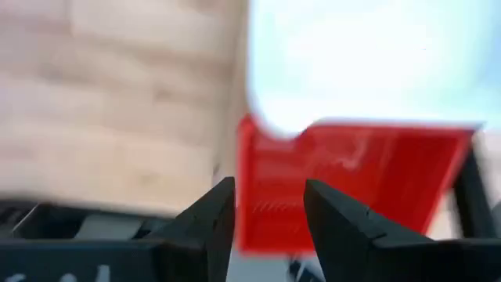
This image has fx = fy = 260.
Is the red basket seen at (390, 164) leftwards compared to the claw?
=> No
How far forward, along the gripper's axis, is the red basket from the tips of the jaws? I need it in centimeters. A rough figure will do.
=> 12 centimetres
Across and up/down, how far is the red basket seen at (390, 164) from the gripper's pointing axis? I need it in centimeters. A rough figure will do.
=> Right 12 centimetres; down 5 centimetres
